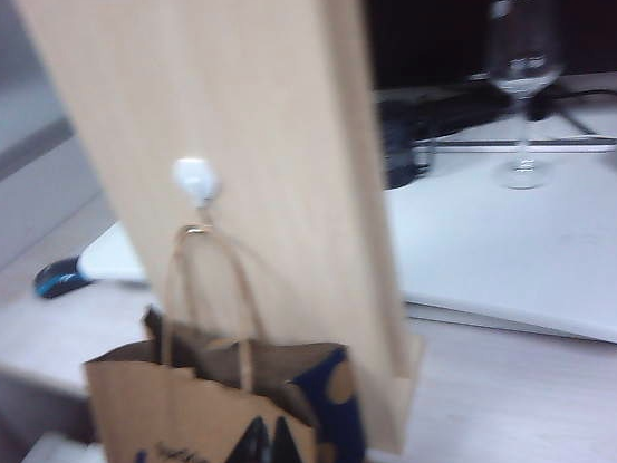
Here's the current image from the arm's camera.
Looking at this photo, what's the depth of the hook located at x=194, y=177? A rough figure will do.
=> 34 cm
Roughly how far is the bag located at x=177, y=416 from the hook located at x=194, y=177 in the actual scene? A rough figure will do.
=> 19 cm
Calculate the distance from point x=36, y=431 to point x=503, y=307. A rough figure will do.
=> 85 cm
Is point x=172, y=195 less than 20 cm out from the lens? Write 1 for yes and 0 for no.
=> 0
